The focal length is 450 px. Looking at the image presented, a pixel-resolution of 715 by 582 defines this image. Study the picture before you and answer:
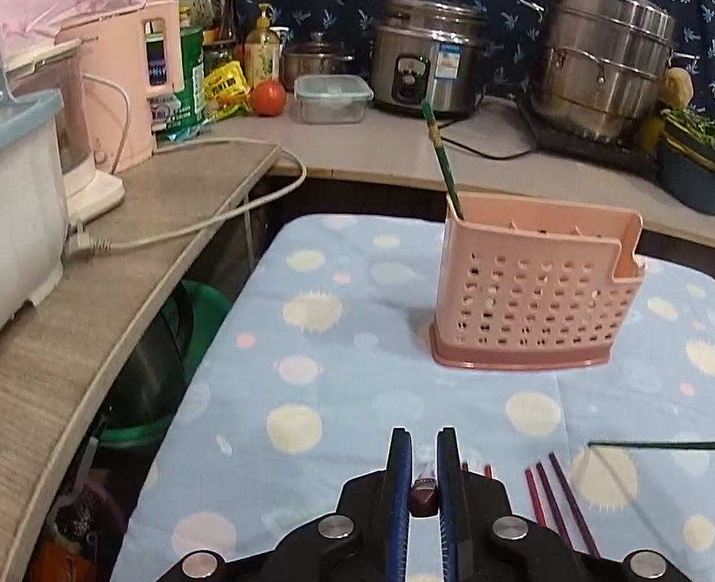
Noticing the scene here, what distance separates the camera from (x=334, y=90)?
80.4cm

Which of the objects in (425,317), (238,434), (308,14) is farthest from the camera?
(308,14)

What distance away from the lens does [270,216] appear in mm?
819

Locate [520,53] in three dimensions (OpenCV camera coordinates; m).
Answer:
(0.412, -0.652, 1.023)

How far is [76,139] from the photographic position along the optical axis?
1.692 feet

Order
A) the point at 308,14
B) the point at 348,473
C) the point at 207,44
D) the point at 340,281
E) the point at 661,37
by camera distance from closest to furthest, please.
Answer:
the point at 348,473 < the point at 340,281 < the point at 661,37 < the point at 207,44 < the point at 308,14

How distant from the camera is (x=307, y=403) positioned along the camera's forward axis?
365mm

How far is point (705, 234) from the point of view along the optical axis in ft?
1.989

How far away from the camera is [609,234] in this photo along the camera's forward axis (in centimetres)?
37.5

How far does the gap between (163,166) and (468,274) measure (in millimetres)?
493

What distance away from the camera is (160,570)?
243 millimetres

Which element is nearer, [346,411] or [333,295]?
[346,411]

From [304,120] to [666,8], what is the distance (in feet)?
3.305

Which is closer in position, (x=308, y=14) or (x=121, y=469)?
(x=121, y=469)

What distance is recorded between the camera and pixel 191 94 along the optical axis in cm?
71.7

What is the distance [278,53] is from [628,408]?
102.8 centimetres

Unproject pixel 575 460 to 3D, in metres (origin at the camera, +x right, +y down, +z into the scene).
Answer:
(0.175, 0.137, 0.312)

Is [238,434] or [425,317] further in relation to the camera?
[425,317]

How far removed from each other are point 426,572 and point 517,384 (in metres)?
0.196

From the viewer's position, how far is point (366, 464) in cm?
32.0

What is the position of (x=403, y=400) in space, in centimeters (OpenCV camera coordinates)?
(3.8, 9.3, 36.9)

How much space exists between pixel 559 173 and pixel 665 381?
0.469 meters

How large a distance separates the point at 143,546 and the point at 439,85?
0.892m
